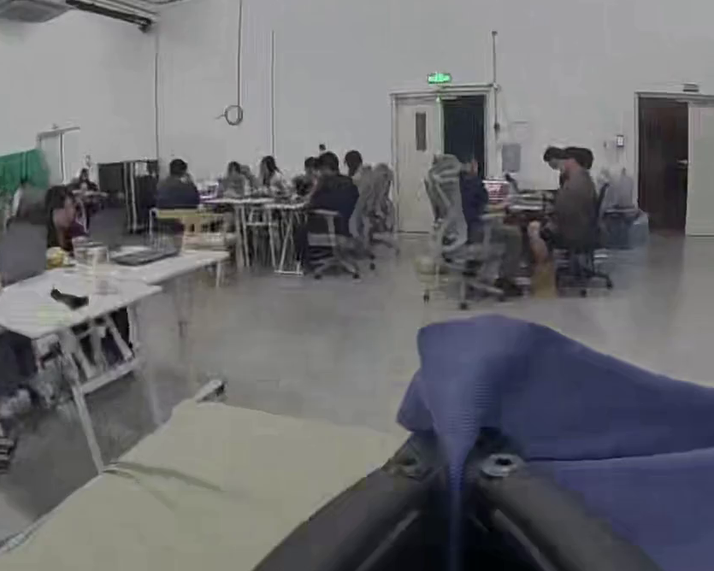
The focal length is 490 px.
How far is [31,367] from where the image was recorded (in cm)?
221.8

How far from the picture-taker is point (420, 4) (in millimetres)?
6228

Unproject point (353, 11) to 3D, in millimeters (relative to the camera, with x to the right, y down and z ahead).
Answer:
(-180, -4086, 6569)

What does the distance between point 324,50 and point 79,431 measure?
21.028ft

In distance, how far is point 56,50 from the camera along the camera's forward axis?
8.62 meters

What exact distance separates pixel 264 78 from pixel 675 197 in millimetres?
6555

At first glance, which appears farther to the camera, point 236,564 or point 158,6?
point 158,6

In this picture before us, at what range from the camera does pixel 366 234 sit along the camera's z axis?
193.14 inches

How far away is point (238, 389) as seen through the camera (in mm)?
2699

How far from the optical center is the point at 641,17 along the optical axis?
5227 millimetres

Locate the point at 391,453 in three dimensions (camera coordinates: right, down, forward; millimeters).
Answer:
(75, 427, 1197)

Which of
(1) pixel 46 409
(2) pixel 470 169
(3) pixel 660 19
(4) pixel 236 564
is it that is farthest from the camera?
(3) pixel 660 19

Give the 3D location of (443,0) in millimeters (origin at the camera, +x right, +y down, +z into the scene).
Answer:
(1127, -4092, 6108)

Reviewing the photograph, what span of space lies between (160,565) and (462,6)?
713.4 centimetres

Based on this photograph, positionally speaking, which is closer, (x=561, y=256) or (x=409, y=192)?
(x=561, y=256)

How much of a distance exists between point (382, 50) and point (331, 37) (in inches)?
34.12

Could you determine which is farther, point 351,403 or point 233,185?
point 233,185

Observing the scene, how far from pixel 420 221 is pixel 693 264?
12.672ft

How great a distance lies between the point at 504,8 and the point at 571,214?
12.910ft

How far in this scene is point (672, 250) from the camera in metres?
5.11

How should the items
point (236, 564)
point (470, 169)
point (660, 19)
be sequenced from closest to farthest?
1. point (236, 564)
2. point (470, 169)
3. point (660, 19)

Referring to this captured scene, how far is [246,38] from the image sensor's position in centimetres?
722.1

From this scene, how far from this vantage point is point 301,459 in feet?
3.90
